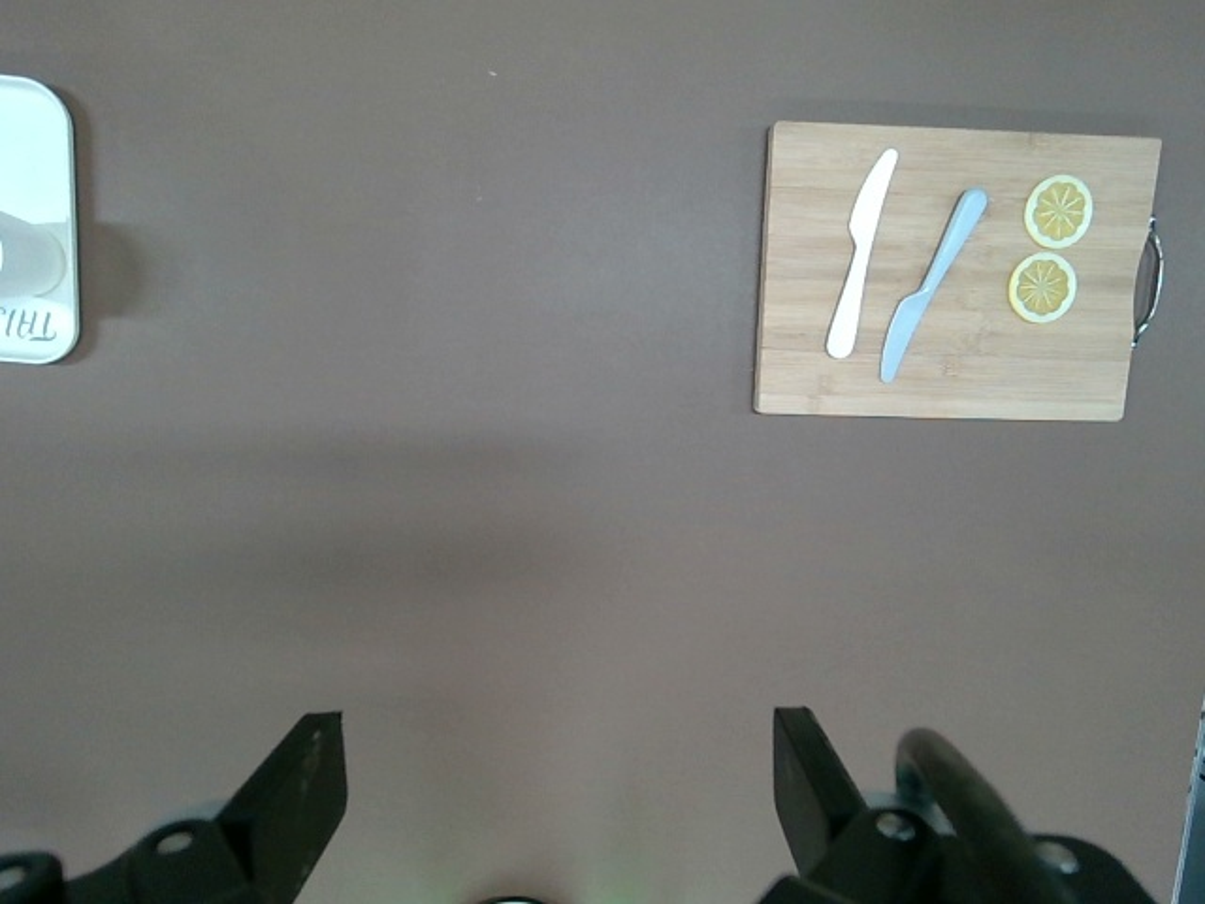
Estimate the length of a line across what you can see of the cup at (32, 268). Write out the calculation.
Physical size ≈ 5.4 cm
Endpoints: (32, 225), (32, 294)
Size in the image = 294 − 225 = 69 px
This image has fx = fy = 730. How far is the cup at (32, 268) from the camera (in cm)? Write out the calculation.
Distance = focal length × physical size ÷ size in the image = 730 × 5.4 ÷ 69 = 57.1 cm
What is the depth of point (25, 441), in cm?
61.2
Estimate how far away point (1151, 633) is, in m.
0.689
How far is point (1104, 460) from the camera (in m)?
0.659
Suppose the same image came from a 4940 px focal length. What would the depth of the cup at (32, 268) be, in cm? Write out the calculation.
Distance = focal length × physical size ÷ size in the image = 4940 × 5.4 ÷ 69 = 386.6 cm
